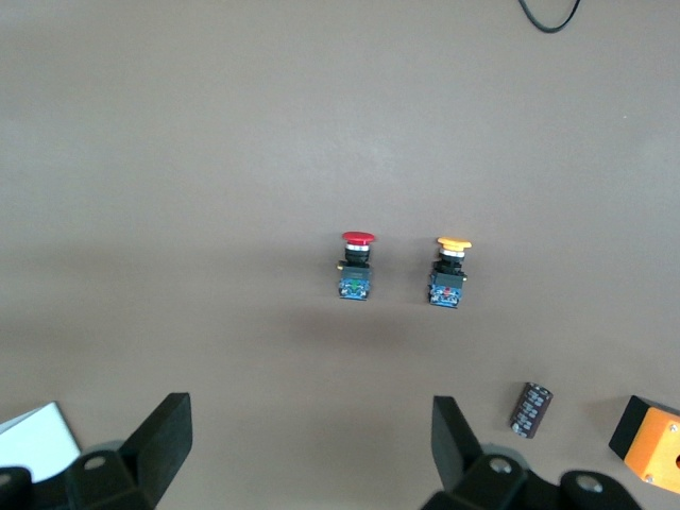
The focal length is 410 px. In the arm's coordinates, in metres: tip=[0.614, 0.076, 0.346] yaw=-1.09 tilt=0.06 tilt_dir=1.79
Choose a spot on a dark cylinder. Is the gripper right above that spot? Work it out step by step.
Dark cylinder: at (531, 410)
Where the gripper would land: (346, 280)
Offset right in the picture ≈ 0.223 m
Offset up in the picture ≈ -0.165 m
Picture right, in the arm's axes = (cos(yaw), sin(yaw)) = (cos(-1.09), sin(-1.09)) = (0.462, -0.887)
Picture up, in the arm's axes = (-sin(yaw), cos(yaw)) = (0.887, 0.462)
Move = offset right × picture right + offset up × picture up = 0.223 × (0.462, -0.887) + (-0.165) × (0.887, 0.462) = (-0.043, -0.274) m
Goal = tip + move = (0.614, 0.076) + (-0.043, -0.274) = (0.571, -0.198) m
Distance to move = √((-0.043)² + (-0.274)²) = 0.277 m
Lined up (within 0.02 m)? 0.277 ≥ 0.02, so no
